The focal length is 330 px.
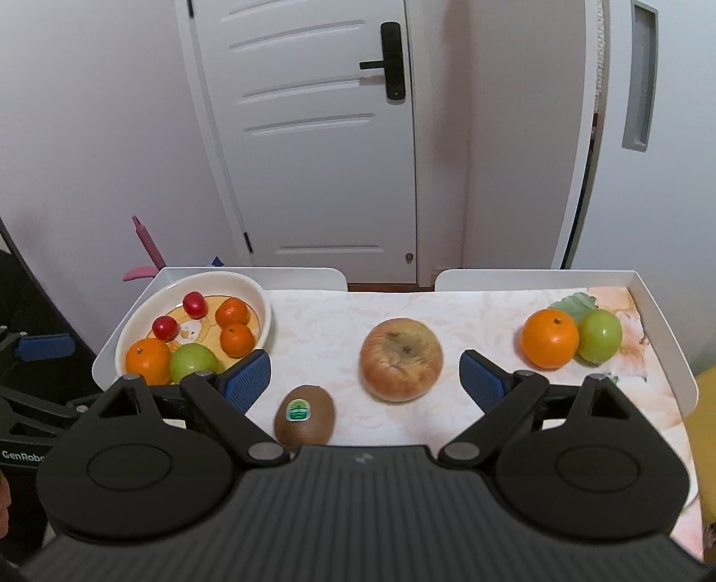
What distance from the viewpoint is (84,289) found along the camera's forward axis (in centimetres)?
65.5

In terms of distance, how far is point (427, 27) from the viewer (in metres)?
0.827

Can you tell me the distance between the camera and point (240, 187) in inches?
50.96

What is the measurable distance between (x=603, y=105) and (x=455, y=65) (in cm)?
79.1

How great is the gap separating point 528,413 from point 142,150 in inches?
45.32

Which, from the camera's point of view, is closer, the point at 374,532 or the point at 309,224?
the point at 374,532

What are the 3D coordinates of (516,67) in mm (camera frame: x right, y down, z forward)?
(279, -378, 469)

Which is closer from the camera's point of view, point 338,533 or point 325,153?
point 338,533

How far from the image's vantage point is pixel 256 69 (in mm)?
975

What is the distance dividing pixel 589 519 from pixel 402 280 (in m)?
1.483

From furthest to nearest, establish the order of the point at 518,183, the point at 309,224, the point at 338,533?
the point at 309,224 → the point at 518,183 → the point at 338,533

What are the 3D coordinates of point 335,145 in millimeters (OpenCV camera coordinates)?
(-95, -475, 1143)

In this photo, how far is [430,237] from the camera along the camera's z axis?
1347 mm

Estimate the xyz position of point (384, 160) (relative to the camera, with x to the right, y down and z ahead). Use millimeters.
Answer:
(81, -420, 1157)

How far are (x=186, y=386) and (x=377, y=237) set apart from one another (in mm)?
1321

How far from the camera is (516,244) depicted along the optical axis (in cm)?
60.7

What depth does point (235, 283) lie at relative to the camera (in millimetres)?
396

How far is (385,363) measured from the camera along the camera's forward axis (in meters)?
0.253

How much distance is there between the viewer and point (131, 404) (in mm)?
72

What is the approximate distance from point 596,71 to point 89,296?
1.112m

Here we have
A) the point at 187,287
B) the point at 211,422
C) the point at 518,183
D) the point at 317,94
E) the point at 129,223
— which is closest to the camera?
the point at 211,422

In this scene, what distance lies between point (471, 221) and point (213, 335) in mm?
983

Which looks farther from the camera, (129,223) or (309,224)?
(309,224)
